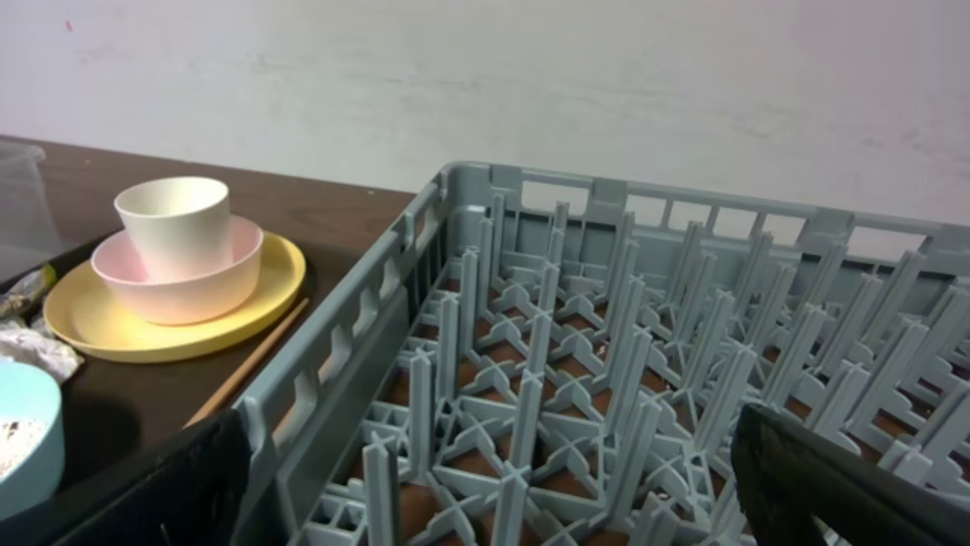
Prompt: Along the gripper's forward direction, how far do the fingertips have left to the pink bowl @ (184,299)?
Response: 23.9 centimetres.

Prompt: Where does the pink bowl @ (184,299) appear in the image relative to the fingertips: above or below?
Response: Above.

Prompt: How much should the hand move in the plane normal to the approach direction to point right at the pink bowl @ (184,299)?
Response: Left by 21.6 centimetres / down by 9.4 centimetres.

